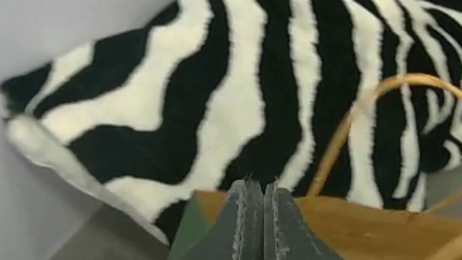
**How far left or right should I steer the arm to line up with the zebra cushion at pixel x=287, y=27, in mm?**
Should be 18 mm to the right.

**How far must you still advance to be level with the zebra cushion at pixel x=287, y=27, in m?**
Roughly 0.312 m ahead of the tips.

